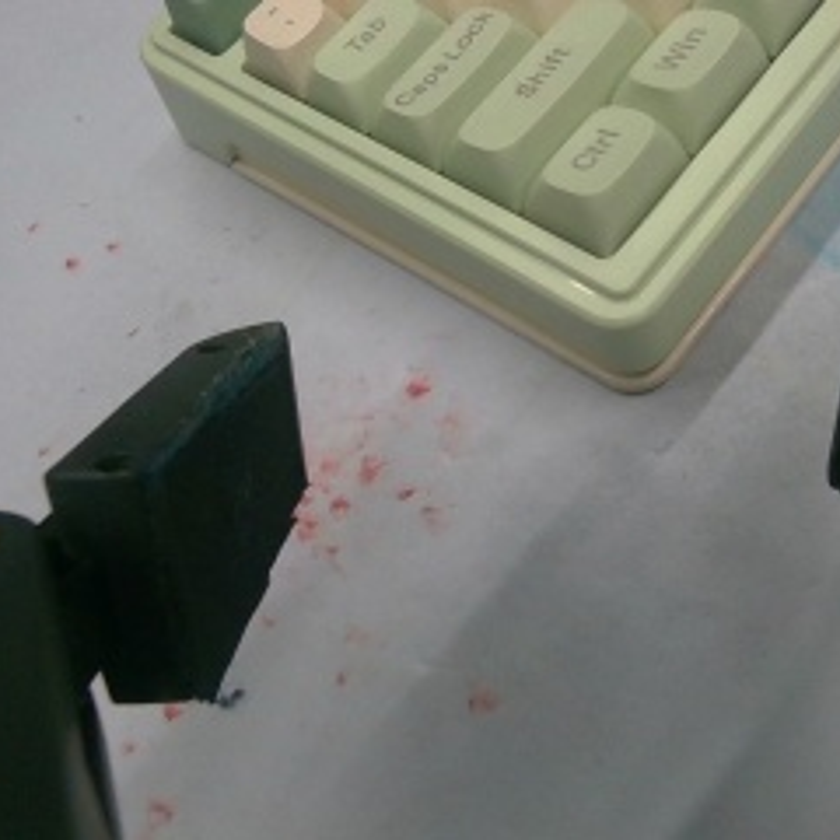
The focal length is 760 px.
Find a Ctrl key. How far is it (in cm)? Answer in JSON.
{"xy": [617, 162], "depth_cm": 11.6}
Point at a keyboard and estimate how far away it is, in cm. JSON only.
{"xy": [572, 148], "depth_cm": 12.1}
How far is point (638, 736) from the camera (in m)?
0.11
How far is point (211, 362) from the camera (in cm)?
9.2
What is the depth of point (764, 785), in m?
0.10
